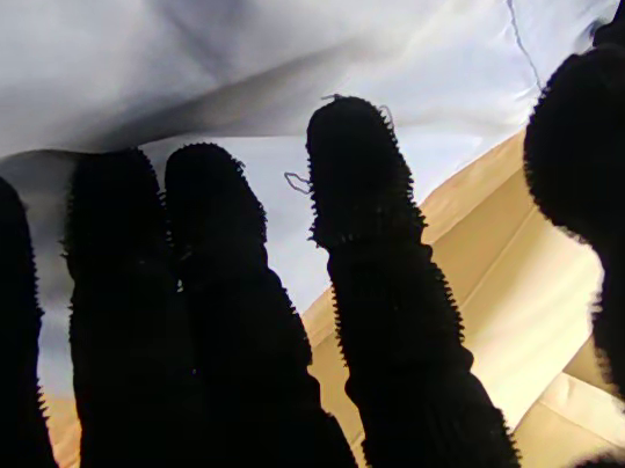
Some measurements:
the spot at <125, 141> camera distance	12.6 cm
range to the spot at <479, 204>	55.6 cm
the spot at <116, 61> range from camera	11.5 cm
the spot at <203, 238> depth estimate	11.3 cm
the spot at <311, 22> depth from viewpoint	14.8 cm
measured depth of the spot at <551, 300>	52.8 cm
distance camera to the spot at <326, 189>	11.7 cm
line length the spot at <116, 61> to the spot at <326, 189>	4.6 cm
